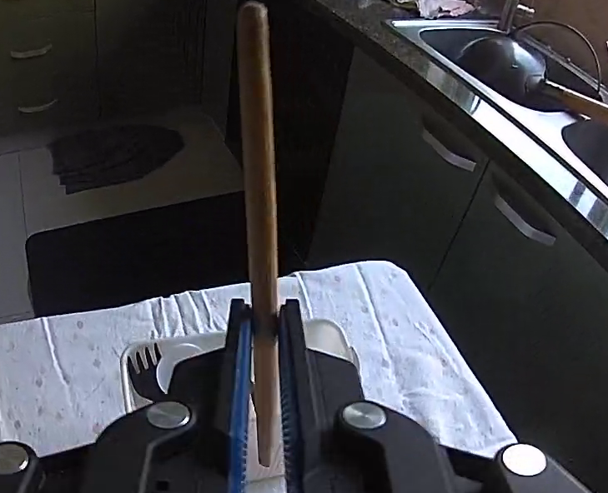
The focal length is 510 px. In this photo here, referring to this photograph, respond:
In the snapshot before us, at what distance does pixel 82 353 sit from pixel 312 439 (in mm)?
446

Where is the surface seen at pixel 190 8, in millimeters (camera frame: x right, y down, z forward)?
(-398, -844, 1656)

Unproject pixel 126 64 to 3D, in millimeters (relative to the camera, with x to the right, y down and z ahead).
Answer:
(-644, -657, 1703)

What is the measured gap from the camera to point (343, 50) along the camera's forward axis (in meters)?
1.03

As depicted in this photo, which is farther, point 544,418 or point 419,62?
point 419,62

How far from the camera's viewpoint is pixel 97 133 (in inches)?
73.12

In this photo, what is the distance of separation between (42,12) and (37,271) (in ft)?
2.78

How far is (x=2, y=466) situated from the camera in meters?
0.06

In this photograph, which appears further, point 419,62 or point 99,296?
point 99,296

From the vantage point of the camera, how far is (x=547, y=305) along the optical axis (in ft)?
2.35

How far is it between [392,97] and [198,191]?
3.164ft

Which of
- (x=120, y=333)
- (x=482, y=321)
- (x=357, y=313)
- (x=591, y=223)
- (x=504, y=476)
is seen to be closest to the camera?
(x=504, y=476)

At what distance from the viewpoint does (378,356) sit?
0.52 m

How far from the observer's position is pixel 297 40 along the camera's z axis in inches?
46.79

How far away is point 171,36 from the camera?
5.595ft

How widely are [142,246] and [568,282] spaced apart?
1.22m

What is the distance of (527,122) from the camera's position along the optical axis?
765mm

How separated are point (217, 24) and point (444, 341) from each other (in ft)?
4.77

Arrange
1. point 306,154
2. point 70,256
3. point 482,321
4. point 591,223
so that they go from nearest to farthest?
point 591,223, point 482,321, point 306,154, point 70,256

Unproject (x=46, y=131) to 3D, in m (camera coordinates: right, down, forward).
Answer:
(-0.975, -0.424, 1.736)

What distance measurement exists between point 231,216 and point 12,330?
1218mm

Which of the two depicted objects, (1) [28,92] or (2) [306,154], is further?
(1) [28,92]

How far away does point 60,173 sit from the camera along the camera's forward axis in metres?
1.69
